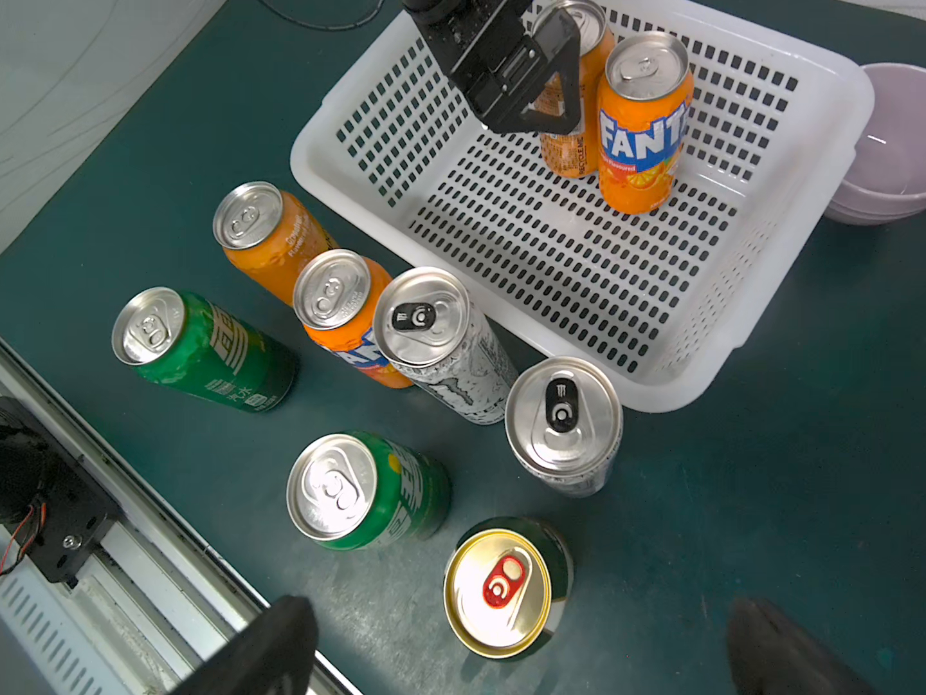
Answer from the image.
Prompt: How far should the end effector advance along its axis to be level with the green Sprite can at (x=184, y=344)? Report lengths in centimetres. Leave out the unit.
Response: 21.0

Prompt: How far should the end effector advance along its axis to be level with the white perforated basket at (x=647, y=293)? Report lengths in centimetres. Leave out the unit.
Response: 29.9

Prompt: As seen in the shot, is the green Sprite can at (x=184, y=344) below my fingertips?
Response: no

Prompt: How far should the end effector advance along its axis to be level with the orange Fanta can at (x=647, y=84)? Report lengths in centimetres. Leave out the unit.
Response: 27.5

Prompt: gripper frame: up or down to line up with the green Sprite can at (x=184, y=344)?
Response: down

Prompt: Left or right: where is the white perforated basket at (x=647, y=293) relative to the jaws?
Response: right

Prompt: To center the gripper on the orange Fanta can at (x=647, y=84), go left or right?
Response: right

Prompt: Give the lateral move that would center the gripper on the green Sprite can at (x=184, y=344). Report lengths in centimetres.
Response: 22.7 left

